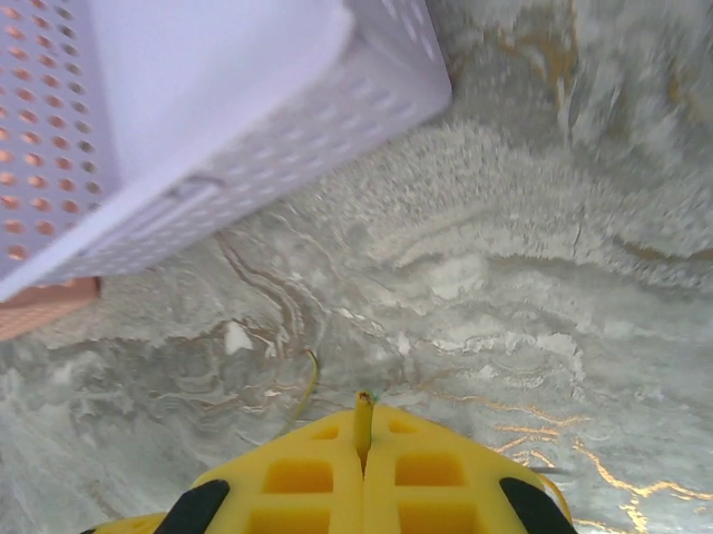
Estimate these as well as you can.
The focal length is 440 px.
Prompt: Which of these is closer to the viewer: the surface at (279, 80) or the surface at (251, 444)?
Options: the surface at (279, 80) | the surface at (251, 444)
Response: the surface at (279, 80)

Prompt: How far away from the viewer does the surface at (28, 477) sit?
Options: 22.5 cm | 41.0 cm | 12.4 cm
Response: 41.0 cm

Prompt: The surface at (224, 175) to the surface at (28, 477), how far?
Options: 10.3 cm | 43.1 cm | 26.8 cm | 16.6 cm
Response: 43.1 cm

Prompt: Which of these two is further from the camera: the surface at (440, 371), the surface at (107, 342)?
Options: the surface at (107, 342) | the surface at (440, 371)
Response: the surface at (107, 342)

Prompt: The surface at (279, 80) is how far from the surface at (418, 125)?
Options: 3.9 cm | 8.4 cm | 1.8 cm | 17.9 cm
Response: 8.4 cm

Prompt: Could you work out the distance between the surface at (440, 371) and the surface at (107, 342)?
Options: 18.4 cm | 26.6 cm
Response: 26.6 cm

Prompt: The surface at (224, 175) closer than 8 cm to the lens?
Options: No | Yes
Response: No

